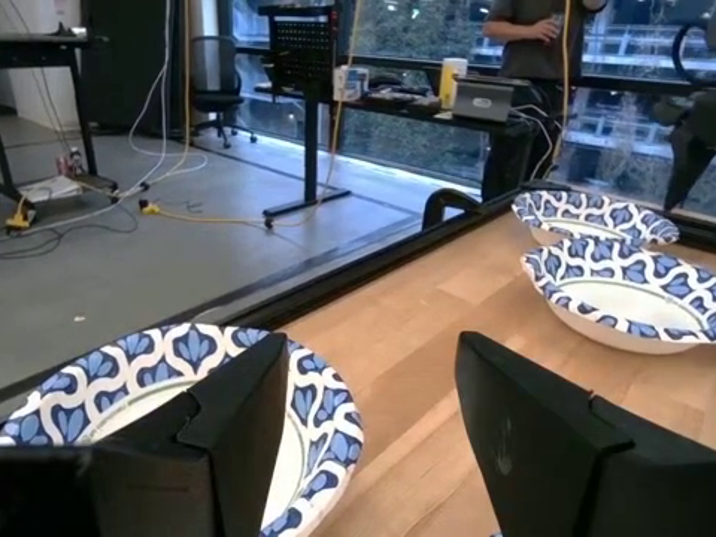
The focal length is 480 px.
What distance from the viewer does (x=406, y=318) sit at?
44.0 centimetres

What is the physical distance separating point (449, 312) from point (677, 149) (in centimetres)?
30.5

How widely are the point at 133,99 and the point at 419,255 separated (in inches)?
148.25

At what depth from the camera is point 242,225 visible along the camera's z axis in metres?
2.80

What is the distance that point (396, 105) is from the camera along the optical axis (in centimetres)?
218.8

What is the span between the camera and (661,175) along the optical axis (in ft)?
9.45

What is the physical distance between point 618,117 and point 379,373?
3102 mm

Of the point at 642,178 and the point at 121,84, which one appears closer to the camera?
the point at 642,178

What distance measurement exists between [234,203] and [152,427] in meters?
3.18

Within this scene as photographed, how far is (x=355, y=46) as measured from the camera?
3.67 metres

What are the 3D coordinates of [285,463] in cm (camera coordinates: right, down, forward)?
(-4.3, 11.5, 28.1)

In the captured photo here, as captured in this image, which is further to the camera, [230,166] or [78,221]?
[230,166]

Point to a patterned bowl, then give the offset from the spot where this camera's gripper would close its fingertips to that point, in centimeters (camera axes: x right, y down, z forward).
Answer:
(143, 370), offset (-14.5, 4.7, 19.8)

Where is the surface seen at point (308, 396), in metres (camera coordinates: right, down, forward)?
(-0.031, 0.078, 0.294)

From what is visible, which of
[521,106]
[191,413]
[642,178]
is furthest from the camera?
[642,178]

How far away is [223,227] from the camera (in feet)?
9.03

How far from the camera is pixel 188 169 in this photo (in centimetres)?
372.5

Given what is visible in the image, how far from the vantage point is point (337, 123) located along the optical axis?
360.0cm
